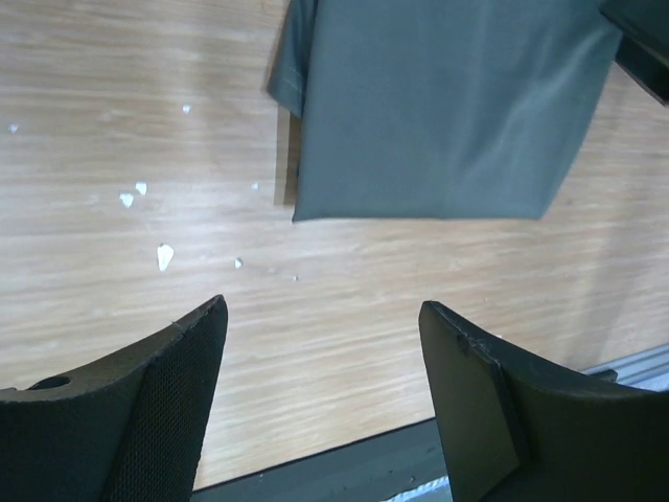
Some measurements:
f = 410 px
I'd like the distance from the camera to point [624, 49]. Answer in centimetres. 30.7 cm
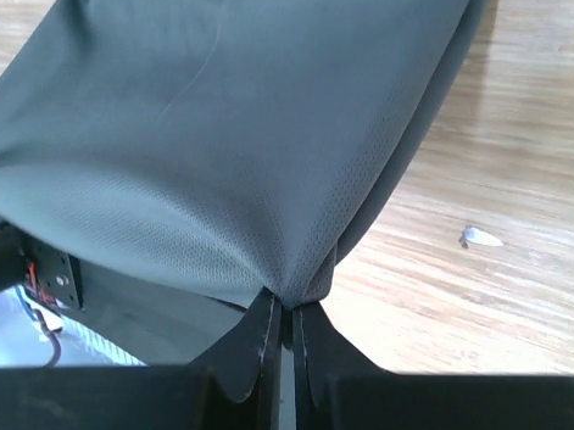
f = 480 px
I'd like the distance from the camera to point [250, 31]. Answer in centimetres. 22.8 cm
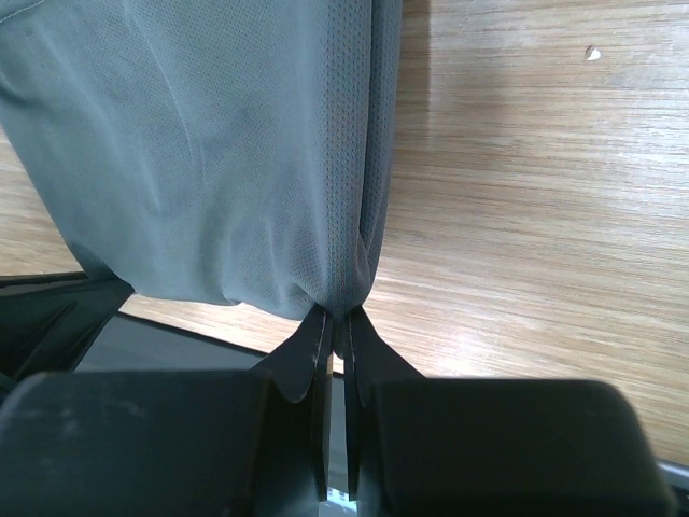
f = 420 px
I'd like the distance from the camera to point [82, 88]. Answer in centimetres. 19.0 cm
